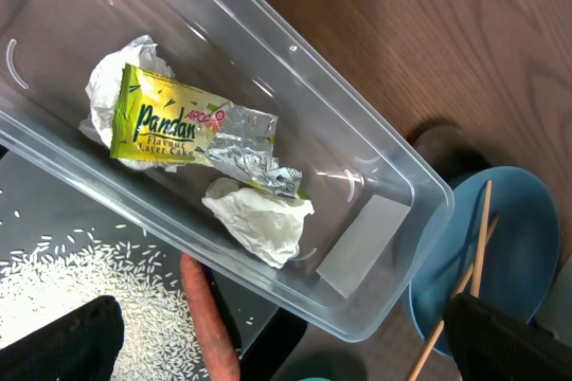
> How far in front of the tool tip does the bowl at (x=524, y=243) sit along the gripper's pointing direction, ignoring sideways offset (m)? Roughly is fine. Reply in plain English.
Roughly 0.25 m ahead of the tips.
> is the bowl at (x=524, y=243) on the gripper's right side
Yes
